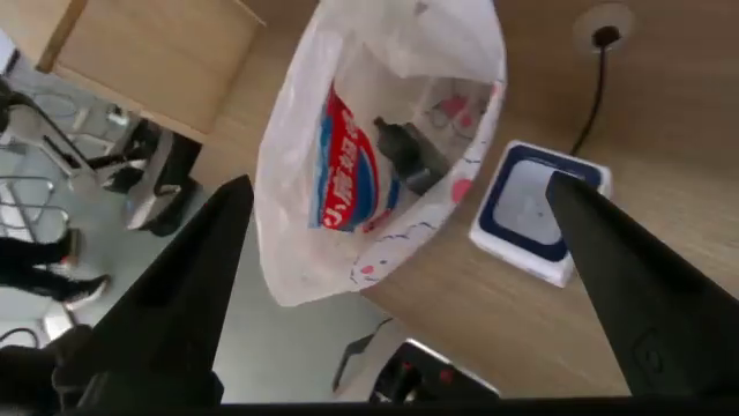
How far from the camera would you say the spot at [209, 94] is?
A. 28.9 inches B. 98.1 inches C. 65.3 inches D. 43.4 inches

A

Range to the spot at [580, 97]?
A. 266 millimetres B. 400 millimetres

B

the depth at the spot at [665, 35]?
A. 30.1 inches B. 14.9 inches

B

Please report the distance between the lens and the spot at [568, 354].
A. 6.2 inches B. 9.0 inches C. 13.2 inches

C

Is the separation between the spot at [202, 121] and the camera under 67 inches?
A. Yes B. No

A

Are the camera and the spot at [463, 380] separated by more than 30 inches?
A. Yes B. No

B

